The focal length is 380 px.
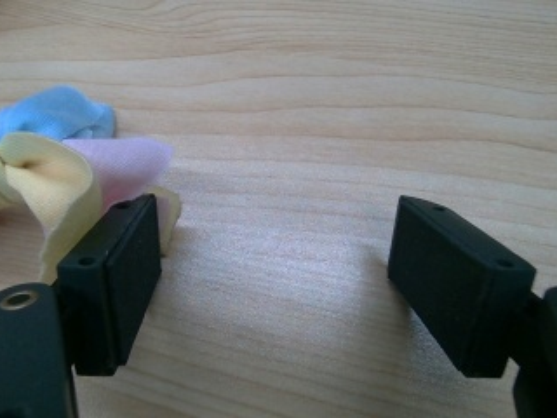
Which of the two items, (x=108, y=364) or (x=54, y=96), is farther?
(x=54, y=96)

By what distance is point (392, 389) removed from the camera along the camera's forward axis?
9.4 centimetres

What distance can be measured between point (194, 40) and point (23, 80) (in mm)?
67

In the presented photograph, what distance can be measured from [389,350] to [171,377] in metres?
0.055

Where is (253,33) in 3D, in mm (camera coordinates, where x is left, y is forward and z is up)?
(11, 155, 72)

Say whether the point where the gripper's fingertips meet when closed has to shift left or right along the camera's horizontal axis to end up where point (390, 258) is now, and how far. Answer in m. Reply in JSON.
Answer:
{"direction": "right", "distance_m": 0.032}

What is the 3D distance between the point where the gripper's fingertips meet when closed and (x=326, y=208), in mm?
19

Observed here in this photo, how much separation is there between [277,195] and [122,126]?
0.196ft

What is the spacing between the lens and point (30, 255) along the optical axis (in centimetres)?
10.1

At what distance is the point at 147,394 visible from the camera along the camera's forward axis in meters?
0.088

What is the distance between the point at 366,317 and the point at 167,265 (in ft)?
0.182

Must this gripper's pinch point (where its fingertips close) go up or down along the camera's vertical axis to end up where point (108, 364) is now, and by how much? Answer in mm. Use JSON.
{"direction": "down", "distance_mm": 18}

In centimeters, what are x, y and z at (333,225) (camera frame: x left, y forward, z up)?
(-1.6, 11.4, -0.5)

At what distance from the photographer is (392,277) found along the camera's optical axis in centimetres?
10.5

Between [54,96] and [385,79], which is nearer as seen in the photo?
[54,96]

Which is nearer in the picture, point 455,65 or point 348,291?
point 348,291

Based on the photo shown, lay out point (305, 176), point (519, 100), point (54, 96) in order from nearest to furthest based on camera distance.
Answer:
point (54, 96) → point (305, 176) → point (519, 100)

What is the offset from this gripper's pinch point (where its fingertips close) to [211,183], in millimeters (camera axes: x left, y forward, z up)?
(20, 5, 17)

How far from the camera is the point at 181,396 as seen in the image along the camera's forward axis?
89 mm

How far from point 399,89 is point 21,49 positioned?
148mm

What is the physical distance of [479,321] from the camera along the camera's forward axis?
0.230 ft

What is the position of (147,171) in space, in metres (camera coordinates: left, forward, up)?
(0.029, 0.080, 0.008)

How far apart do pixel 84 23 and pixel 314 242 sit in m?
0.133

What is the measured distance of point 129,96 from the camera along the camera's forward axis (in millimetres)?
133

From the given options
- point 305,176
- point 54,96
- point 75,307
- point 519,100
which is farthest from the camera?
point 519,100

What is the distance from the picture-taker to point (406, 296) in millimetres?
93

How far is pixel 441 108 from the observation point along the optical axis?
0.459 ft
